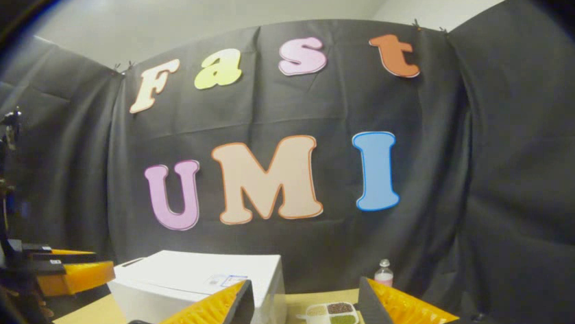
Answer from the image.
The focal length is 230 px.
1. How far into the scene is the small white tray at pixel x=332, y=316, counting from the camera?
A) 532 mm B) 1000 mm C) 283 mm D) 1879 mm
A) 532 mm
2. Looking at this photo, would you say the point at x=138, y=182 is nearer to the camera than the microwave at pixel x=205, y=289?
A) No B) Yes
A) No
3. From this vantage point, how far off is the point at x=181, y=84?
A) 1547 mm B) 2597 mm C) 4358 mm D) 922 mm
D) 922 mm
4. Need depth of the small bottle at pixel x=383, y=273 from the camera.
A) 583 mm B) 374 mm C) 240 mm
A) 583 mm
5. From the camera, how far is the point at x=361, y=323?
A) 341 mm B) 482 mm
B) 482 mm
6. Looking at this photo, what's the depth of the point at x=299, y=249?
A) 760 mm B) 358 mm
A) 760 mm
